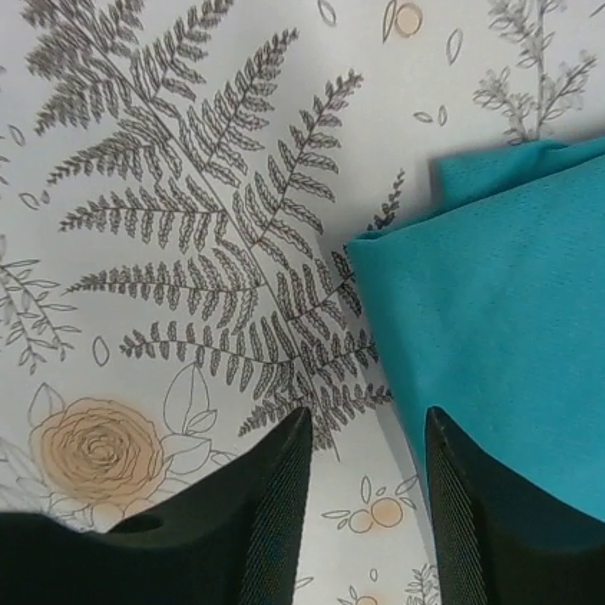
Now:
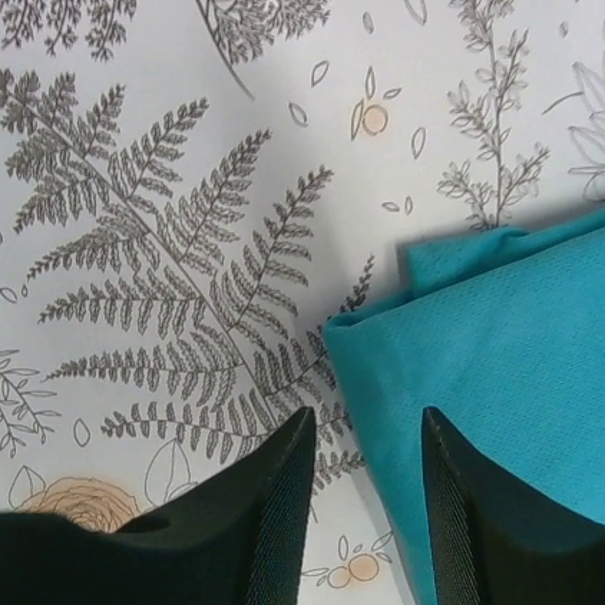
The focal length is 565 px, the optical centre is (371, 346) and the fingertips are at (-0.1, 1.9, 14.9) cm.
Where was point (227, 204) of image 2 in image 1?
[251, 109]
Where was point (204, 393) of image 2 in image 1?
[225, 314]
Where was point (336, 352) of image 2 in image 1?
[362, 274]
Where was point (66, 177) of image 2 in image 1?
[88, 75]
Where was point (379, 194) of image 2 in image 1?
[411, 102]
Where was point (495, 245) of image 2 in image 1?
[533, 158]
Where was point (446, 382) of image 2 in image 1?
[478, 304]
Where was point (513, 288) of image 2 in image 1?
[551, 205]
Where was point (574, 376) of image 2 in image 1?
out of view
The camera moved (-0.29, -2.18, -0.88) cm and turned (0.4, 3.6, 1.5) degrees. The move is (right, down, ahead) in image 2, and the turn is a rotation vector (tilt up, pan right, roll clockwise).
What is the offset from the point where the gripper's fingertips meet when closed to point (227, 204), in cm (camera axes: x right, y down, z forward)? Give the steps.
Match in image 1: (251, 109)
Lens distortion: small
With the camera's turn undone = (251, 109) rotated by (-0.4, -3.6, -1.5) degrees = (208, 114)
Shift in y = 114 - 204 = -90 px
Pixels from centre = 114 - 346 = -232 px
Depth = (focal length * move down - pixels from centre * move ahead) / shift = (565 * (-2.18) - (-232) * (-0.88)) / (-90) = (-1231.7 - 204.16) / (-90) = -1435.86 / (-90) = 16.0 cm
Right of the camera = (x - centre x) * depth / focal length = (227 - 371) * 16.0 / 565 = -4.1 cm
Down from the camera = (y - centre y) * depth / focal length = (204 - 346) * 16.0 / 565 = -4.0 cm
From the fingertips = (right, down, depth) - fingertips = (-4.1, -4.0, 16.0) - (-0.1, 1.9, 14.9) = (-4.0, -5.9, 1.1) cm
Between the fingers? no
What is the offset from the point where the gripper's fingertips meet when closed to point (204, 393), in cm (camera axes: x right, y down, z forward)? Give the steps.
Match in image 1: (225, 314)
Lens distortion: small
With the camera's turn undone = (225, 314) rotated by (-0.4, -3.6, -1.5) degrees = (186, 322)
Shift in y = 322 - 393 = -71 px
Pixels from centre = 322 - 346 = -24 px
Depth = (focal length * move down - pixels from centre * move ahead) / shift = (565 * (-2.18) - (-24) * (-0.88)) / (-71) = (-1231.7 - 21.12) / (-71) = -1252.82 / (-71) = 17.6 cm
Right of the camera = (x - centre x) * depth / focal length = (204 - 371) * 17.6 / 565 = -5.2 cm
Down from the camera = (y - centre y) * depth / focal length = (393 - 346) * 17.6 / 565 = 1.5 cm
From the fingertips = (right, down, depth) - fingertips = (-5.2, 1.5, 17.6) - (-0.1, 1.9, 14.9) = (-5.1, -0.4, 2.7) cm
Between the fingers? no
